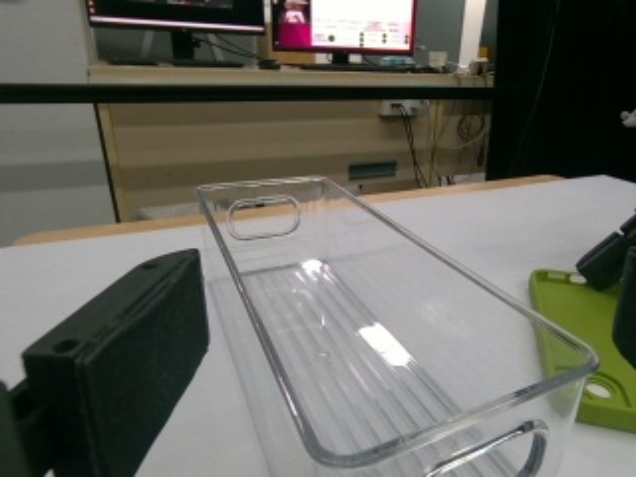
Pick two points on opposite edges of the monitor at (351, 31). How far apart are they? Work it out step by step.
Physical size: about 59.3 cm
Opposite edges: (273, 31), (414, 31)
Apparent size = 414 - 273 = 141 px
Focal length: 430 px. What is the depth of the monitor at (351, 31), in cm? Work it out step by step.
Distance from the camera = focal length * physical size / apparent size = 430 * 59.3 / 141 = 180.8 cm
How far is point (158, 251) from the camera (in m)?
0.38
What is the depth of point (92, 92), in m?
0.94
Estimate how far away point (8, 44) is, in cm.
105.6
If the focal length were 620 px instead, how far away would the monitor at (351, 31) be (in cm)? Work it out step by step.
Distance from the camera = focal length * physical size / apparent size = 620 * 59.3 / 141 = 260.8 cm
